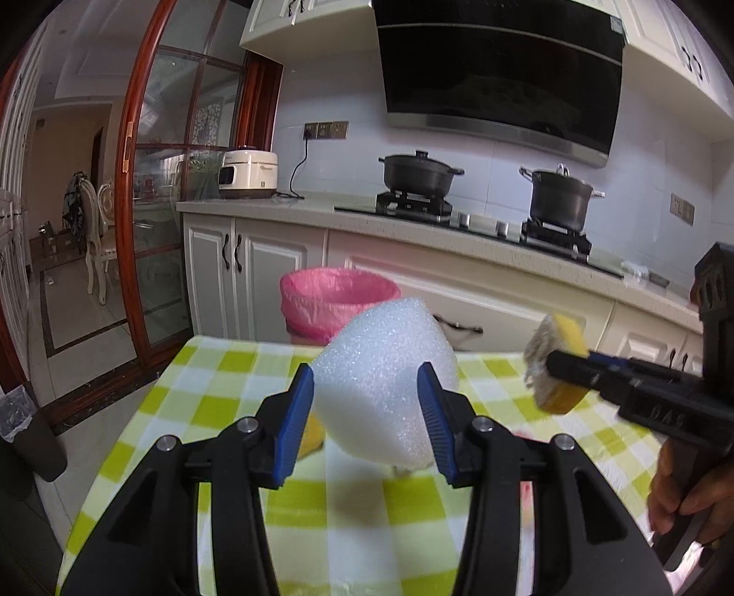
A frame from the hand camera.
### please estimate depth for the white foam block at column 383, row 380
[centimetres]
12.1

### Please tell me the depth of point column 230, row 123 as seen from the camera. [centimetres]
122.3

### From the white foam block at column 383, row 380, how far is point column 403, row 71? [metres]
1.134

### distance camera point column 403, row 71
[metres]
0.817

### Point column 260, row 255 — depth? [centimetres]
86.2

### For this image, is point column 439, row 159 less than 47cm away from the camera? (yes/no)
no

